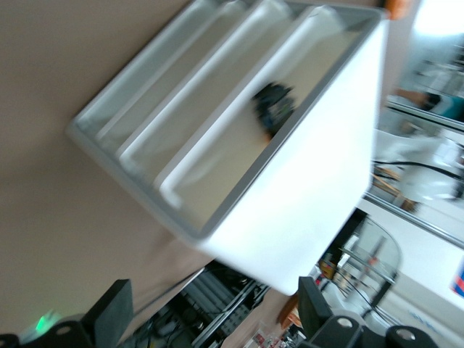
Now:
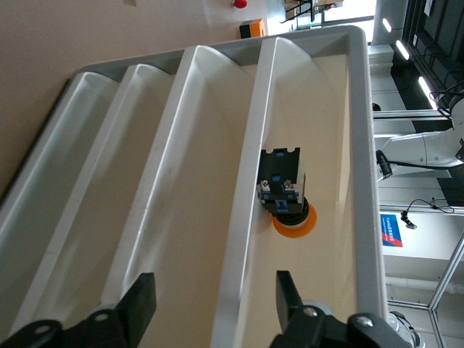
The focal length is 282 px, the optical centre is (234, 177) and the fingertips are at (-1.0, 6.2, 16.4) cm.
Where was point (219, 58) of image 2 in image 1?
[279, 12]
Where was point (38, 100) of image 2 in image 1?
[165, 9]
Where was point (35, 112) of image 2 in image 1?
[161, 16]
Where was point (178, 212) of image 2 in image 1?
[208, 100]
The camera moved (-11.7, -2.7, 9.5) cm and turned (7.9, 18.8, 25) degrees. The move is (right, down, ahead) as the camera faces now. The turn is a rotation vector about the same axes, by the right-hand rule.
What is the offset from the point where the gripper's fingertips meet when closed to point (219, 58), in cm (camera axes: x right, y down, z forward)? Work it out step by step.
Match in image 1: (279, 12)
Lens distortion: small
Without the rotation = (279, 12) rotated by (-7.9, -18.8, -25) degrees = (124, 71)
Disparity in x = 124 - 219 = -95 px
Pixels from centre = 124 - 234 = -110 px
Depth = (focal length · move right - pixels from centre · move ahead) / disparity = (282 · (-11.7) - (-110) · 9.5) / (-95) = (-3299.4 - (-1045)) / (-95) = -2254.4 / (-95) = 23.7 cm
Right of the camera = (x - centre x) · depth / focal length = (219 - 234) · 23.7 / 282 = -1.3 cm
Down from the camera = (y - centre y) · depth / focal length = (58 - 177) · 23.7 / 282 = -10.0 cm
Offset = (right, down, depth) - fingertips = (-1.3, -10.0, 23.7) - (-1.0, 6.2, 16.4) = (-0.3, -16.2, 7.3) cm
Would closing now pinch that exact spot? no
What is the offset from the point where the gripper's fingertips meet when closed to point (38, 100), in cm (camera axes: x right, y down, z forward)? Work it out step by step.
Match in image 1: (165, 9)
Lens distortion: small
Without the rotation = (165, 9) rotated by (-7.9, -18.8, -25) degrees = (-3, 101)
Disparity in x = -3 - 38 = -41 px
Pixels from centre = -3 - 234 = -237 px
Depth = (focal length · move right - pixels from centre · move ahead) / disparity = (282 · (-11.7) - (-237) · 9.5) / (-41) = (-3299.4 - (-2251.5)) / (-41) = -1047.9 / (-41) = 25.6 cm
Right of the camera ≈ -18.0 cm
Down from the camera ≈ -7.1 cm
Offset = (right, down, depth) - fingertips = (-18.0, -7.1, 25.6) - (-1.0, 6.2, 16.4) = (-17.0, -13.3, 9.2) cm
Would closing now pinch that exact spot? no
